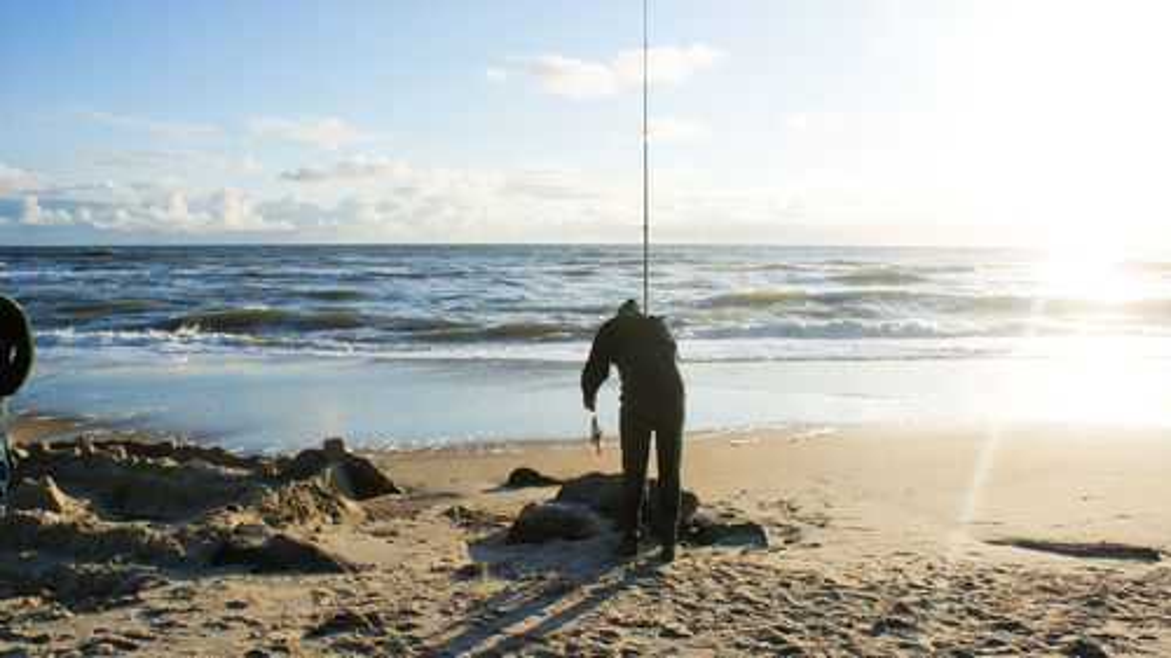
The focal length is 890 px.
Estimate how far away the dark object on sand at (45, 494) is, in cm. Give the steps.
Endpoints: (9, 500), (73, 504)
Real size ≈ 36.0 cm
Apparent size = √((73 − 9)² + (504 − 500)²) = 64 px
Distance from the camera = focal length × real size / apparent size = 890 × 36.0 / 64 = 500.6 cm
